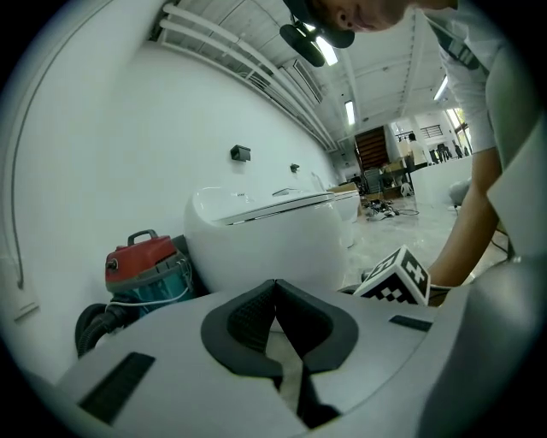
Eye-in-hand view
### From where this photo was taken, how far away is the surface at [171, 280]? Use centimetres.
approximately 32.7 cm

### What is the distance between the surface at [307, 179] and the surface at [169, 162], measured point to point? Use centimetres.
approximately 221.1 cm

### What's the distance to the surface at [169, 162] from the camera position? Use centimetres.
approximately 69.3 cm

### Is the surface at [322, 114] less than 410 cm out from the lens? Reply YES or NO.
YES

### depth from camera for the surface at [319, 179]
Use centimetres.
approximately 295.6 cm

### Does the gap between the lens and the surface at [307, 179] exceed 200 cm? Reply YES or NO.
YES

